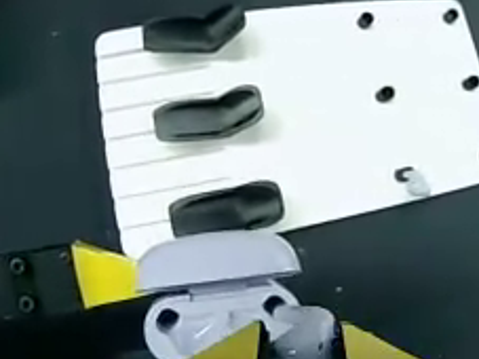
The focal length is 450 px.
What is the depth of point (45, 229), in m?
0.267
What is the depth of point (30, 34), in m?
0.283
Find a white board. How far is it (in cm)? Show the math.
Pixel: (330, 140)
Opposite edges: (279, 8), (317, 222)
Span in the image = √((317 − 279)² + (222 − 8)²) = 217 px
Real span ≈ 16.0 cm
Distance from the camera = focal length × real span / span in the image = 450 × 16.0 / 217 = 33.2 cm
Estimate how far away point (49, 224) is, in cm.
26.8
